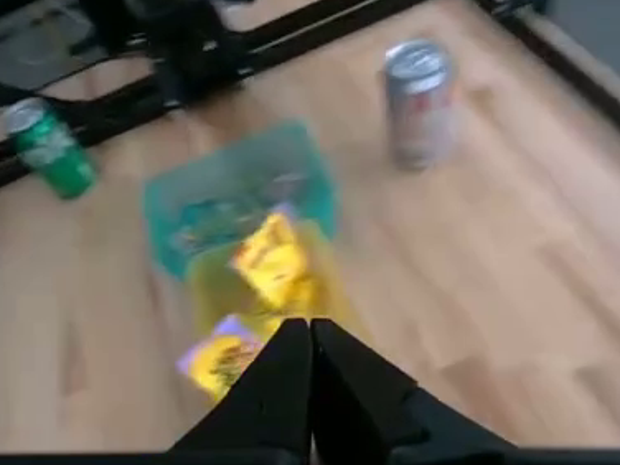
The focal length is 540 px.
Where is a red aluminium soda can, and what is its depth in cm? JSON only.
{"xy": [416, 73], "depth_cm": 48.5}
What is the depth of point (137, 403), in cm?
50.8
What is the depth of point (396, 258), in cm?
52.4
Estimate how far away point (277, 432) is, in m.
0.062
